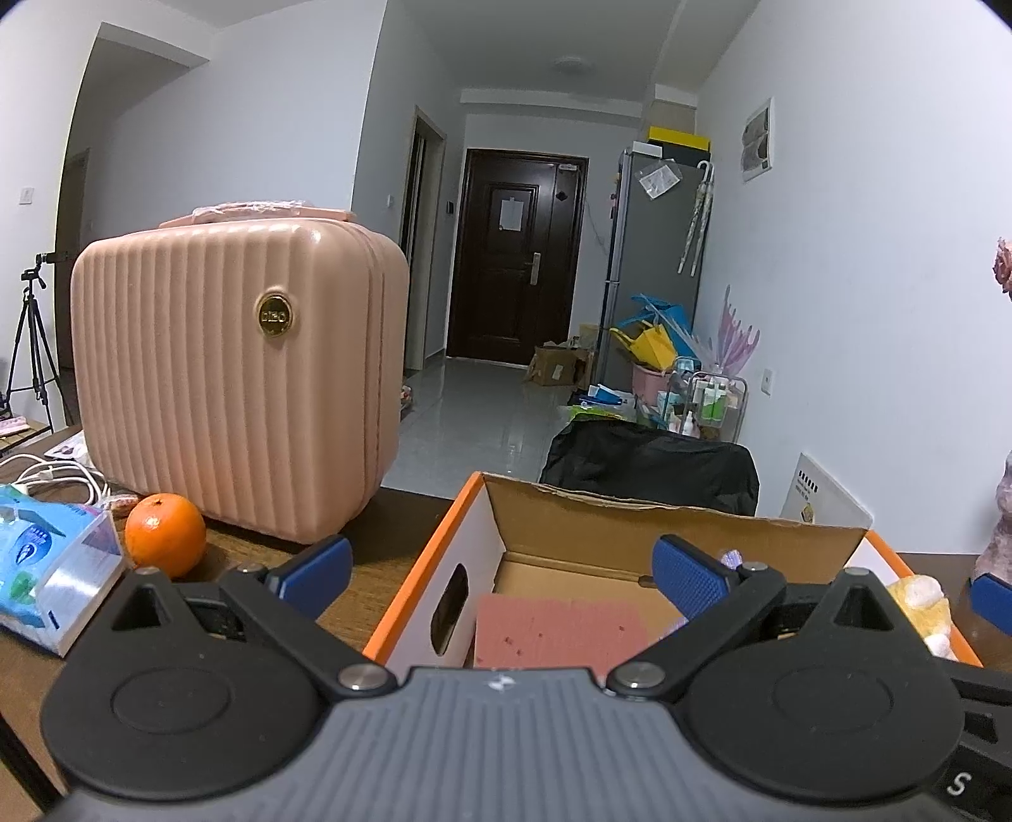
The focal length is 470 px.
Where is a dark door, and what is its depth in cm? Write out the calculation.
Position in the image: (515, 253)
Edges: (455, 250), (576, 264)
Size in the image = sqrt((576 - 455)**2 + (264 - 250)**2) = 122 px
Actual size ~ 117.2 cm
Distance = focal length * actual size / size in the image = 470 * 117.2 / 122 = 451.5 cm
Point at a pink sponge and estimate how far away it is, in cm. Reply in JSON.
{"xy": [560, 632], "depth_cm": 23.7}
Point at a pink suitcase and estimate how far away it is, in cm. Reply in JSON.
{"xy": [234, 379], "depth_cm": 27.8}
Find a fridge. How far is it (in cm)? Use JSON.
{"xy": [658, 253], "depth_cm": 256.6}
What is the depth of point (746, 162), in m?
1.712
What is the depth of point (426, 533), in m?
0.378
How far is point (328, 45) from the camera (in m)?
1.956
